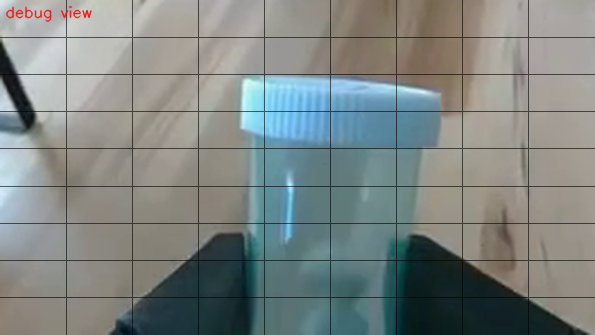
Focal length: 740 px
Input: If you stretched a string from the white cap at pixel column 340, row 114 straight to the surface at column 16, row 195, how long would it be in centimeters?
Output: It's about 28.4 centimetres.
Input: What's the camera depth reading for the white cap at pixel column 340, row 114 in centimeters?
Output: It's 8.8 centimetres away.
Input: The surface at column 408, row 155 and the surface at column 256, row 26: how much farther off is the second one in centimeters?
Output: It's 32.2 centimetres farther away.
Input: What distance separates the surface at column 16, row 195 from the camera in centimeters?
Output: It's roughly 33.6 centimetres from the lens.
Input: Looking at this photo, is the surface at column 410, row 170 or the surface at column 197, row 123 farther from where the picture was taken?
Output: I think the surface at column 197, row 123.
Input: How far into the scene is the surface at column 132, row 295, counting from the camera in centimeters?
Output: The camera is 27.7 centimetres from the surface at column 132, row 295.
